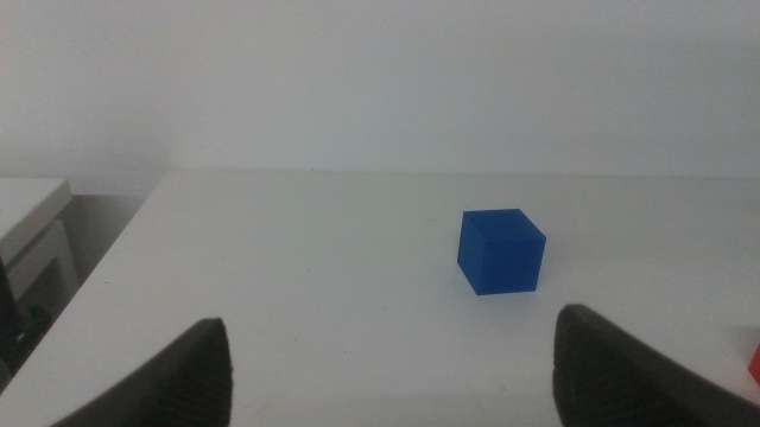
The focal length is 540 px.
camera depth of the blue cube (millimeters) = 418
the blue cube measured width (millimeters) = 74
